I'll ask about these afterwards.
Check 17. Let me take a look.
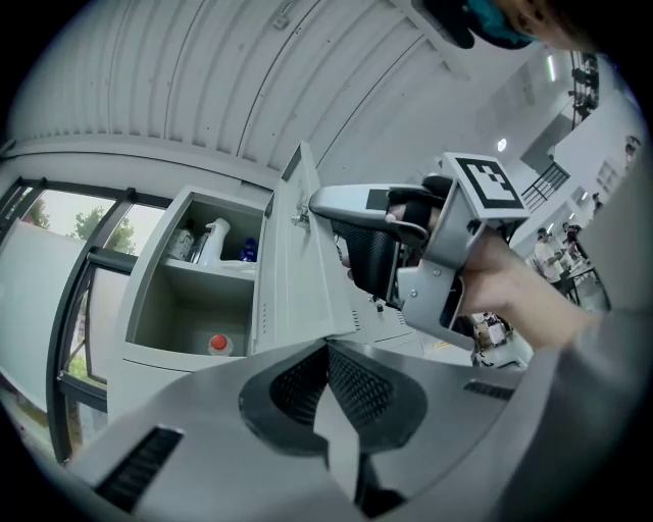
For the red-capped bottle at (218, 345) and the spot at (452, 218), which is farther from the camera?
red-capped bottle at (218, 345)
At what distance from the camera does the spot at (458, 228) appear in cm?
7.8
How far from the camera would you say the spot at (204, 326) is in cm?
48.0
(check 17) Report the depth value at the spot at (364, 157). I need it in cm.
133.9
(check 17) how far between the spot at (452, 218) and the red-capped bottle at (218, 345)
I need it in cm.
40.5
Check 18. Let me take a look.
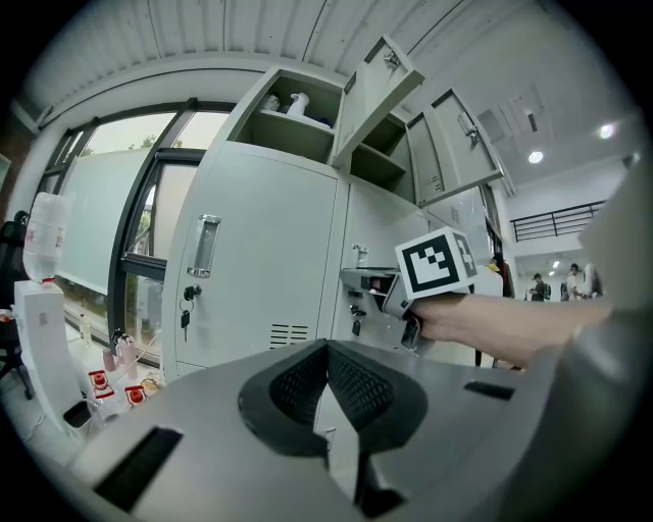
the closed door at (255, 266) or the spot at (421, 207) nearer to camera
closed door at (255, 266)
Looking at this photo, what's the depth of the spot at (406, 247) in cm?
16.6
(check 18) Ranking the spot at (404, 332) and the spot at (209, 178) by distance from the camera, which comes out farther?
spot at (209, 178)
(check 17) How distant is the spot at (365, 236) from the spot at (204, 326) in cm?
66.3
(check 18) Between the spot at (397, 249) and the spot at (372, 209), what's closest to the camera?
spot at (397, 249)
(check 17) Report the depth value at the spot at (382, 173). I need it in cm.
147.8
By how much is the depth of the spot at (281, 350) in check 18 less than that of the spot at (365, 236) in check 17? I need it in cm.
6.0
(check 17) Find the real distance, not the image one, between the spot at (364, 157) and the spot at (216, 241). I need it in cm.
153.8
